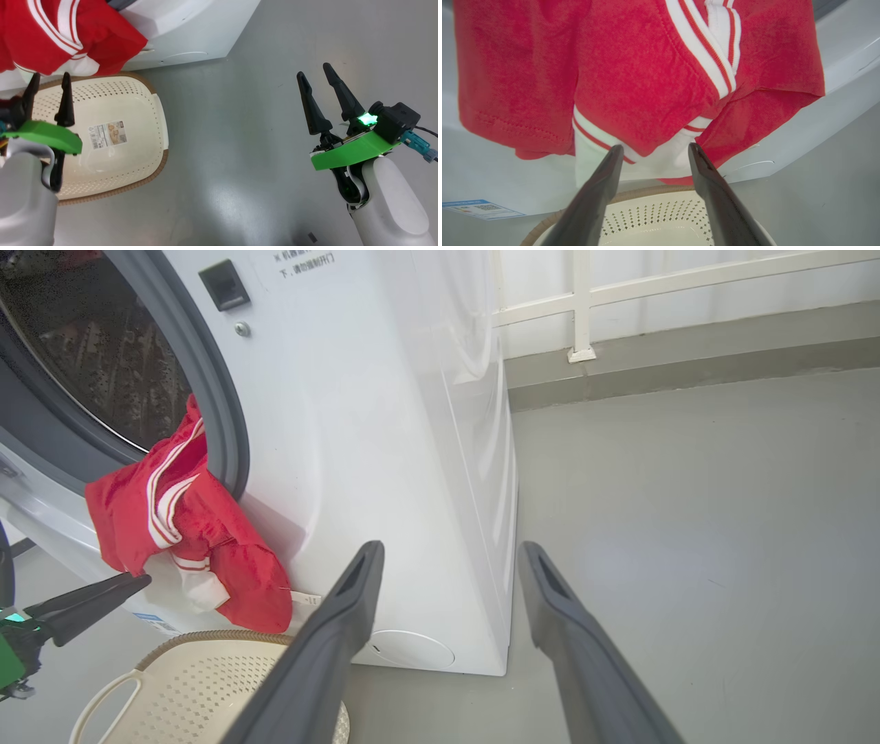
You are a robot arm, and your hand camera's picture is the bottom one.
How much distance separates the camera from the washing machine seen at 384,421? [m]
0.177 m
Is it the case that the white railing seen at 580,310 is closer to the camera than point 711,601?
no
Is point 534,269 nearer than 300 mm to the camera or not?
no
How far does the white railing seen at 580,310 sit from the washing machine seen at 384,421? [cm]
76.5 cm
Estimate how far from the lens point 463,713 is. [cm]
37.9 cm
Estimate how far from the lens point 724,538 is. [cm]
46.0 cm
